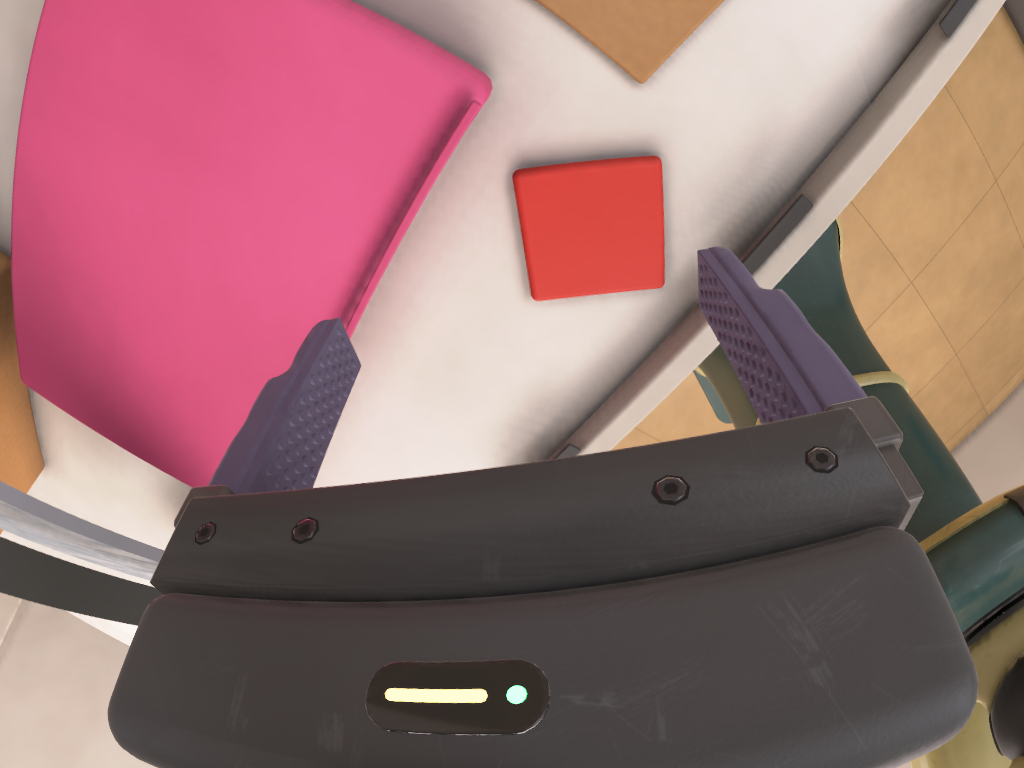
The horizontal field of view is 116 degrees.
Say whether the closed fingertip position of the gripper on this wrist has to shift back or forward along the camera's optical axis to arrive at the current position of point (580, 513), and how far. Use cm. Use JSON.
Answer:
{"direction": "back", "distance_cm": 9.2}

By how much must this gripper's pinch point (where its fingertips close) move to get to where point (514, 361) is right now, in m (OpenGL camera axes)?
(0.000, -0.009, -0.156)

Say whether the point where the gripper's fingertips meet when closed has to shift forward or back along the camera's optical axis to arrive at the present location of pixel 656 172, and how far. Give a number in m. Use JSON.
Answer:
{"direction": "forward", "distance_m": 0.074}

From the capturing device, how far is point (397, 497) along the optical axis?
6.8cm

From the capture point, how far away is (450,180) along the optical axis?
239 mm

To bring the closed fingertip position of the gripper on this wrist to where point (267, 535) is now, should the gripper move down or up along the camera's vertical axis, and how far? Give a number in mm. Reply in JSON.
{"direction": "down", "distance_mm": 45}

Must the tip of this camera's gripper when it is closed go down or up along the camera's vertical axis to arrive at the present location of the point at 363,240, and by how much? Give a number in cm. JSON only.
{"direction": "up", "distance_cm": 4.0}

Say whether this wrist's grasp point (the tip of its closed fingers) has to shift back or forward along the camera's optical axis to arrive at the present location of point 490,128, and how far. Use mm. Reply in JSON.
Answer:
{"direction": "forward", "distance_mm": 71}

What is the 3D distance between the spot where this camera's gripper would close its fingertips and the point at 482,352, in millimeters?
154

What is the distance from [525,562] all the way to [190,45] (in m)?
0.231

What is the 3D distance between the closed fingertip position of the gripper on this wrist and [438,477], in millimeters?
90

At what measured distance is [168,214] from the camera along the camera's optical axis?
19.5 cm

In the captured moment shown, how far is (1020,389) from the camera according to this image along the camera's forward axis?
1332 mm

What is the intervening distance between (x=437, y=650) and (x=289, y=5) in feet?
0.699

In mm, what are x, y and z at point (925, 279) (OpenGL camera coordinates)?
(1230, 311, -1122)

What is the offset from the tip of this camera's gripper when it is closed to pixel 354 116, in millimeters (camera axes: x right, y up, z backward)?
(-64, 83, -22)

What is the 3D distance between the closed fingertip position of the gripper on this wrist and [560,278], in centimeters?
12.0

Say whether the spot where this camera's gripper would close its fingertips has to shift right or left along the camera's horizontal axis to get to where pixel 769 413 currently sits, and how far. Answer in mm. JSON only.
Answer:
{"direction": "right", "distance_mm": 54}

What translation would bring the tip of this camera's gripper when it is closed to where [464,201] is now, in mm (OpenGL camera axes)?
(-26, 71, -95)

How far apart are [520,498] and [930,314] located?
1749 mm
